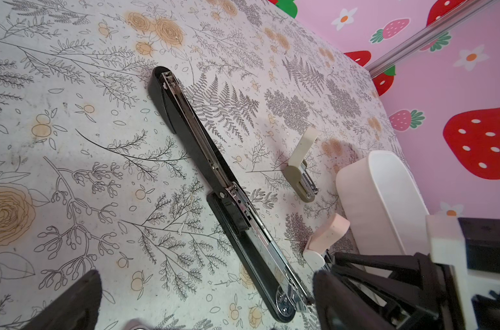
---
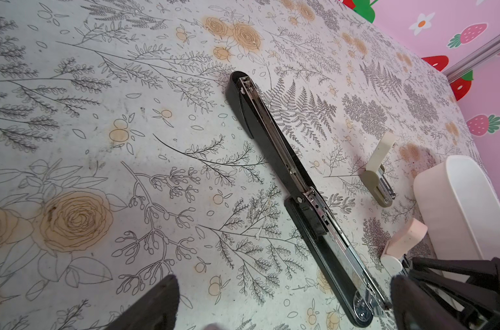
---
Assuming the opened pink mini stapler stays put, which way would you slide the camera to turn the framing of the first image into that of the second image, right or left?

left

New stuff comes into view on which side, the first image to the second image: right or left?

left

